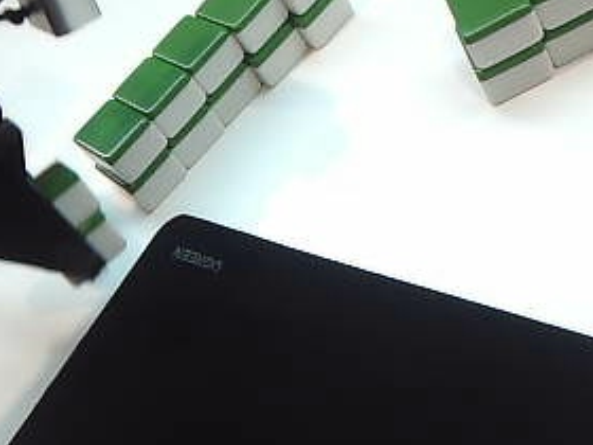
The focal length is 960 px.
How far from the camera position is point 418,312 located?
404 millimetres

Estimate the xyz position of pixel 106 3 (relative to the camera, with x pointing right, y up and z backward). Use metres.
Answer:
(-0.139, 0.161, -0.713)

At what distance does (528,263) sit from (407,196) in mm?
76

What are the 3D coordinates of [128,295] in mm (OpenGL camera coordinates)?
(-88, -38, -501)

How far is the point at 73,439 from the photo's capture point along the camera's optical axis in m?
0.458

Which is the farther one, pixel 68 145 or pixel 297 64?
pixel 68 145

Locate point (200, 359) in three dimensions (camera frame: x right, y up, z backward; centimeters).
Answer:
(-4.5, -6.4, -44.9)

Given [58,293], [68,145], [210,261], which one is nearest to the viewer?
[210,261]

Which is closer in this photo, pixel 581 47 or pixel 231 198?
pixel 581 47

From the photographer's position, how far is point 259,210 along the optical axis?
0.496m

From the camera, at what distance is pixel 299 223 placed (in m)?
0.476

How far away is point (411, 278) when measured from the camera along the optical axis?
0.421 meters

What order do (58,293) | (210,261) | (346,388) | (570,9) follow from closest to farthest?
1. (346,388)
2. (570,9)
3. (210,261)
4. (58,293)

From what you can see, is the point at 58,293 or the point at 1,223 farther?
the point at 58,293

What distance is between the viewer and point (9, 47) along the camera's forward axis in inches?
29.30

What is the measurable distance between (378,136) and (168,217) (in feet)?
0.417

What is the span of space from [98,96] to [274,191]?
0.196m

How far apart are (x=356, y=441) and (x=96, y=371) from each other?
6.22 inches

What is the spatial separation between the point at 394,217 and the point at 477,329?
0.270 feet

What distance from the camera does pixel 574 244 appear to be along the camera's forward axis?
1.279 feet

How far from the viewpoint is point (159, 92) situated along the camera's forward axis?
52.5cm

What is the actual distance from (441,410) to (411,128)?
161mm

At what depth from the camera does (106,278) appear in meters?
0.523
